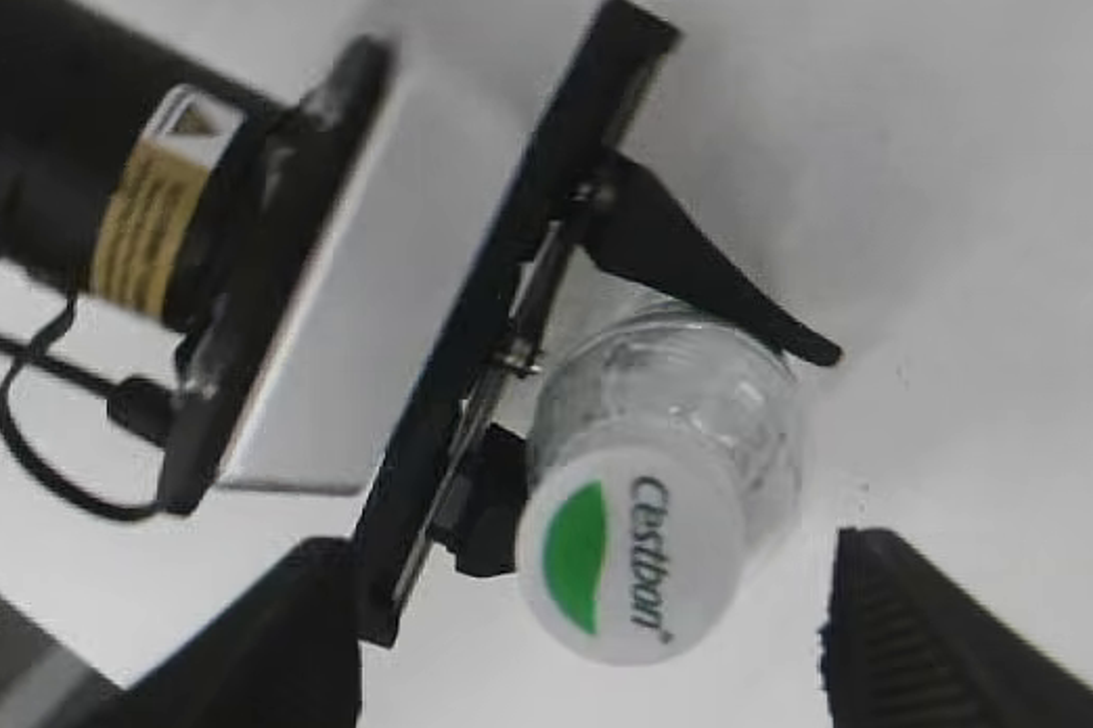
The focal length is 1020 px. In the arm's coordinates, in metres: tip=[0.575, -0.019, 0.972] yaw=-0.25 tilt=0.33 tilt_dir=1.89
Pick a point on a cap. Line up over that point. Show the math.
Cap: at (627, 555)
Going straight down, the gripper lands at: (619, 560)
Offset right in the image ≈ 0.002 m
Offset up in the image ≈ 0.000 m
Image right, in the arm's axes = (cos(yaw), sin(yaw)) = (cos(-0.25), sin(-0.25)) = (0.969, -0.247)
Image up, in the arm's axes = (-sin(yaw), cos(yaw)) = (0.247, 0.969)
Move = offset right × image right + offset up × image up = 0.002 × (0.969, -0.247) + 0.000 × (0.247, 0.969) = (0.002, 0.000) m
Goal = tip + move = (0.575, -0.019) + (0.002, 0.000) = (0.577, -0.019) m
Length of the move = √(0.002² + 0.000²) = 0.002 m
Lined up before moving (within 0.02 m)? 0.002 < 0.02, so yes
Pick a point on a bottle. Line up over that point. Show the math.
Bottle: at (706, 402)
Going straight down, the gripper lands at: (619, 560)
Offset right in the image ≈ 0.009 m
Offset up in the image ≈ 0.013 m
Image right, in the arm's axes = (cos(yaw), sin(yaw)) = (cos(-0.25), sin(-0.25)) = (0.969, -0.247)
Image up, in the arm's axes = (-sin(yaw), cos(yaw)) = (0.247, 0.969)
Move = offset right × image right + offset up × image up = 0.009 × (0.969, -0.247) + 0.013 × (0.247, 0.969) = (0.012, 0.010) m
Goal = tip + move = (0.575, -0.019) + (0.012, 0.010) = (0.587, -0.009) m
Length of the move = √(0.012² + 0.010²) = 0.016 m
Lined up before moving (within 0.02 m)? 0.016 < 0.02, so yes
